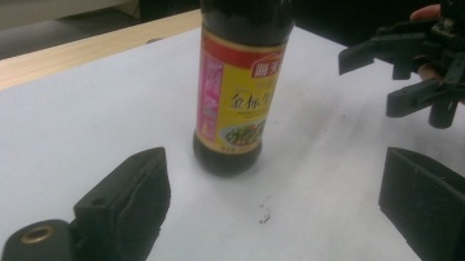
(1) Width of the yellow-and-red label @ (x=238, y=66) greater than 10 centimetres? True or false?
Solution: False.
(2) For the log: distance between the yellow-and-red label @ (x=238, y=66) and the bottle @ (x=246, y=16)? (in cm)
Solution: Roughly 3.2 centimetres.
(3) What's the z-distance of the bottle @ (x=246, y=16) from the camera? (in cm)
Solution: Roughly 16.3 centimetres.
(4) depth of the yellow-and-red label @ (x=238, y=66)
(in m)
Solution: Roughly 0.184 metres.
